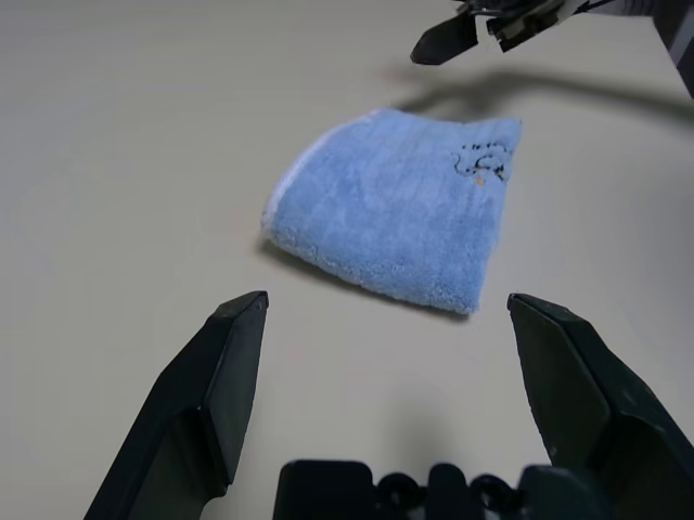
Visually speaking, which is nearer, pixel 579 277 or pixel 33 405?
pixel 33 405

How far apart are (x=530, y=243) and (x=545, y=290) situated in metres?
0.037

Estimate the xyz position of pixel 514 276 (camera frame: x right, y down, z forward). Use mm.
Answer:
(91, 8, 234)

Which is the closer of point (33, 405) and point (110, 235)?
point (33, 405)

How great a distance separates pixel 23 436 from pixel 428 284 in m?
0.180

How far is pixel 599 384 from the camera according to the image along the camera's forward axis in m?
0.078

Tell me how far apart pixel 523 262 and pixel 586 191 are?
9.7cm

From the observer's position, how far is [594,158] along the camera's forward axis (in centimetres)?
32.6

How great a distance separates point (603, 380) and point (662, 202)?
278 millimetres

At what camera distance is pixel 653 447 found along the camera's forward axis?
0.068 metres

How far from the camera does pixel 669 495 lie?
65 millimetres

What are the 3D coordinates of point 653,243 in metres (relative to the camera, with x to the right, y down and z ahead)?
(0.187, -0.012, 0.260)

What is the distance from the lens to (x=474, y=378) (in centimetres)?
19.0

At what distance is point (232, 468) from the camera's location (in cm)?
8.5

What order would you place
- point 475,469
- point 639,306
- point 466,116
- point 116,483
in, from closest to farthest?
1. point 116,483
2. point 475,469
3. point 639,306
4. point 466,116

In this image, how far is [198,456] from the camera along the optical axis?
0.254ft

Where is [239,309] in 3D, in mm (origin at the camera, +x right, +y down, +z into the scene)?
(-26, 11, 102)

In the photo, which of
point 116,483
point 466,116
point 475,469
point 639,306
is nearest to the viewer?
point 116,483

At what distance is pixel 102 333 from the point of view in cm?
19.5

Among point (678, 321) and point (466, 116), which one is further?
point (466, 116)

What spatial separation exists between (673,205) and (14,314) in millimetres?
393

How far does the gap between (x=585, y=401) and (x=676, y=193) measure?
11.67 inches

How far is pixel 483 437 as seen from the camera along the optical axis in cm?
17.2
